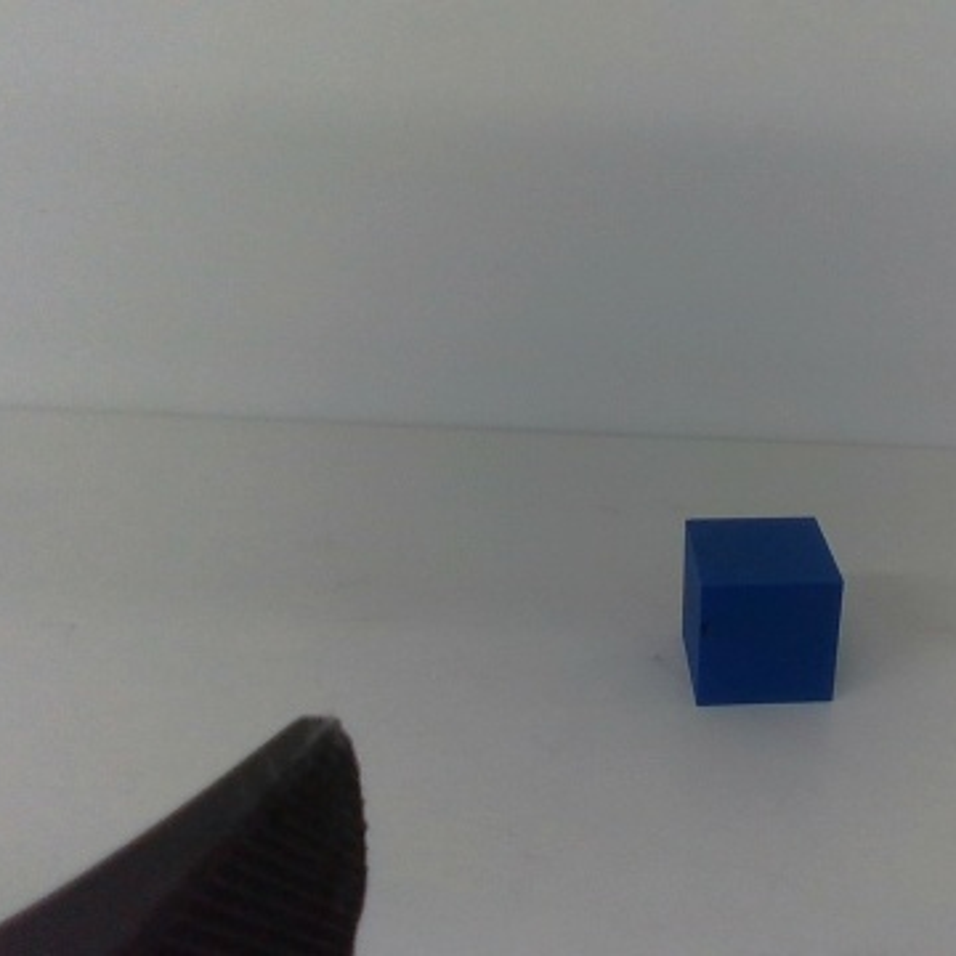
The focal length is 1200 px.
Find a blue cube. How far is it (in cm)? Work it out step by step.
Pixel: (760, 585)
Opposite edges: (763, 519), (763, 702)
Size in the image = 702 − 519 = 183 px
Real size ≈ 6.8 cm
Depth = focal length × real size ÷ size in the image = 1200 × 6.8 ÷ 183 = 44.6 cm
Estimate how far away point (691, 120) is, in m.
0.598
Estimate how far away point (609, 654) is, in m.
0.463
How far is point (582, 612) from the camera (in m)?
0.492
